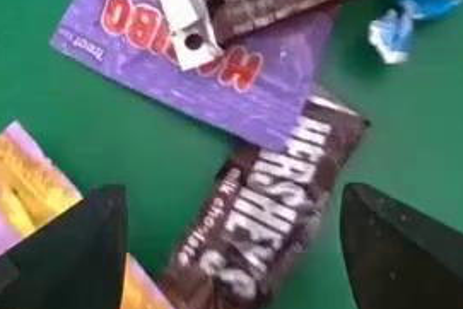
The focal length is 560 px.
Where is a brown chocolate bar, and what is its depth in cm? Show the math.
Location: (250, 234)
Endpoints: (211, 193), (306, 247)
Apparent size = √((306 − 211)² + (247 − 193)²) = 109 px
True size ≈ 2.7 cm
Distance = focal length × true size / apparent size = 560 × 2.7 / 109 = 13.9 cm
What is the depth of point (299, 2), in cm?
13.9
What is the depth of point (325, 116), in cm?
14.4
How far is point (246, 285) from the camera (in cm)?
13.2
